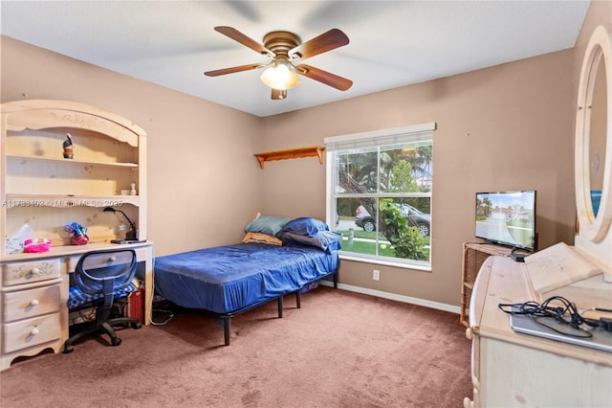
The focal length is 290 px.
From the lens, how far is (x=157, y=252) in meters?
3.35

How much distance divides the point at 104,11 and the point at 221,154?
2.17m

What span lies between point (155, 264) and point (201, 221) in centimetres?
106

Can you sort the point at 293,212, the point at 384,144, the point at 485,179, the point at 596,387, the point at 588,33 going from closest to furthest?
the point at 596,387 < the point at 588,33 < the point at 485,179 < the point at 384,144 < the point at 293,212

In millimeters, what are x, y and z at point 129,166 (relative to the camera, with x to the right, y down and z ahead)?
(-1798, -385, 2924)

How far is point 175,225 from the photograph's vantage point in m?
3.54

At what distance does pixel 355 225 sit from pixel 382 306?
116cm

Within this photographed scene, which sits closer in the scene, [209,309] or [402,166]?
[209,309]

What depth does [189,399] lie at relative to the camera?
68.5 inches

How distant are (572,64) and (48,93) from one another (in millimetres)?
4632

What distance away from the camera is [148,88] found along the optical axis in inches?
129

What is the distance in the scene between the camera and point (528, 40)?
2381 millimetres

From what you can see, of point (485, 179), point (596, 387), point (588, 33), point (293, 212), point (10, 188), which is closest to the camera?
point (596, 387)

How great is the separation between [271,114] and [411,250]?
292 centimetres

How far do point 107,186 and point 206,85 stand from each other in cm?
155

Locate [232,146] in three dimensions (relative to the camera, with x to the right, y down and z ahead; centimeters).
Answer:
(-109, -86, 427)

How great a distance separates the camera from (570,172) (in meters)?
2.50

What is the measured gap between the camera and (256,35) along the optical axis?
7.69 feet

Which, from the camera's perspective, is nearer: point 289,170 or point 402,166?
point 402,166

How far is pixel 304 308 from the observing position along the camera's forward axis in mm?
3199

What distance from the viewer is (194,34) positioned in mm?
2311

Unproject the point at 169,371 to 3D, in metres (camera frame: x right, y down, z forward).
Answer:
(-0.96, 1.18, 2.03)

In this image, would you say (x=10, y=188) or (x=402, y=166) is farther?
(x=402, y=166)
